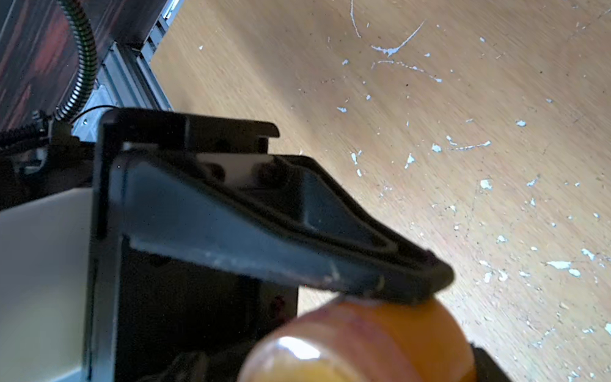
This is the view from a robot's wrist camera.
Tell me the distance from the viewpoint to point (463, 205).
A. 33.6cm
B. 59.8cm
C. 106.7cm
D. 190.2cm
=> A
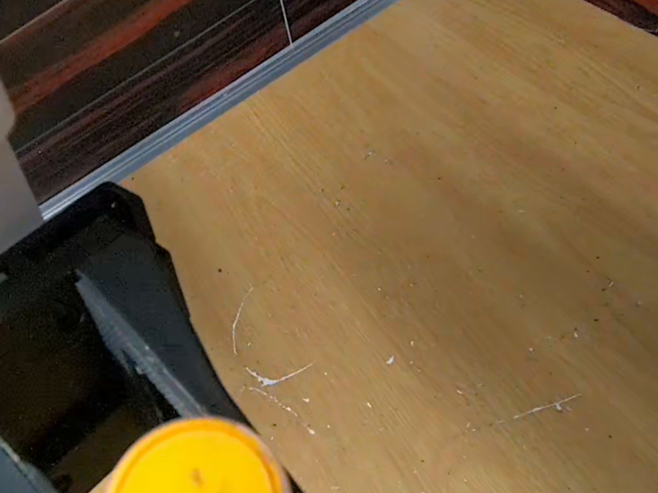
Tell me the distance from the viewpoint to point (341, 292).
A. 91.4cm
B. 52.4cm
=> B
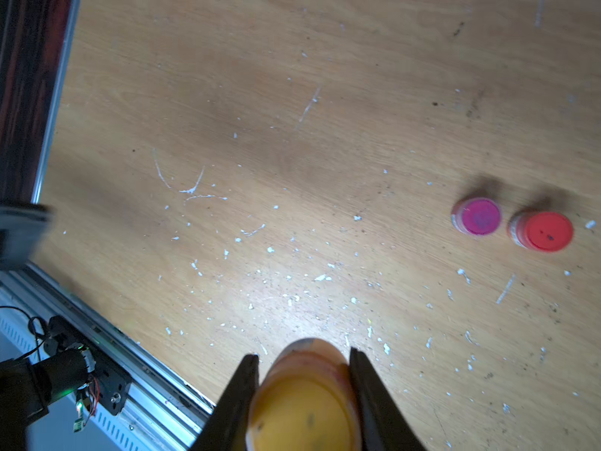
Tell me the distance from the viewpoint to point (67, 95).
A. 87.4cm
B. 42.5cm
=> B
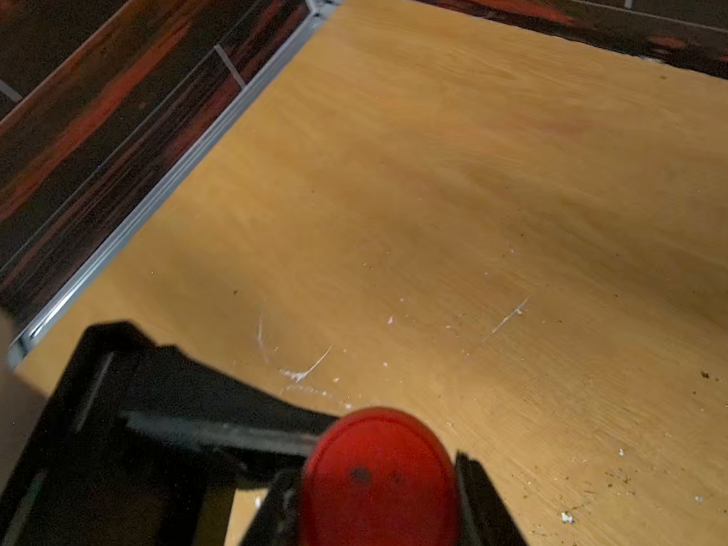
Tell me the distance from the viewpoint to point (278, 340).
A. 86.7cm
B. 43.0cm
C. 21.3cm
D. 10.6cm
=> B
